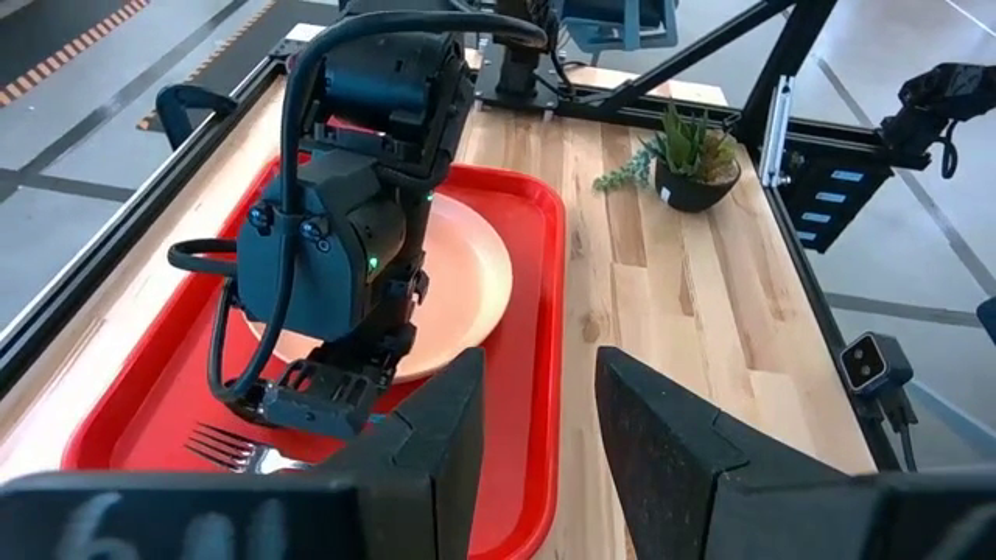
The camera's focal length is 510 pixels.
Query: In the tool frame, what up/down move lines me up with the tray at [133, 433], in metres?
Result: 0.184 metres down.
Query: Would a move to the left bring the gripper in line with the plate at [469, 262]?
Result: Yep.
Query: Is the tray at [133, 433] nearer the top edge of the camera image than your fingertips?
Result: Nope.
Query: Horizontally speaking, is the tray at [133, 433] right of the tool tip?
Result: Nope.
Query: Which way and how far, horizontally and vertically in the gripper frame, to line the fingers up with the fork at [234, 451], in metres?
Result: 0.214 metres left / 0.195 metres down.
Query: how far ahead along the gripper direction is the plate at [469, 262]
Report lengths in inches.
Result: 16.1 inches.
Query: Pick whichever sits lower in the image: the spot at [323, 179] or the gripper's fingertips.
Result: The gripper's fingertips.
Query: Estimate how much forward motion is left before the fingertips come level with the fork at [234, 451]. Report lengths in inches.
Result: 8.6 inches.
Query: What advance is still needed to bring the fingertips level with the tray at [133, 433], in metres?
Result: 0.225 metres.
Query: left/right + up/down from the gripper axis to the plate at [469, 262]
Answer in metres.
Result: 0.045 metres left / 0.103 metres down.
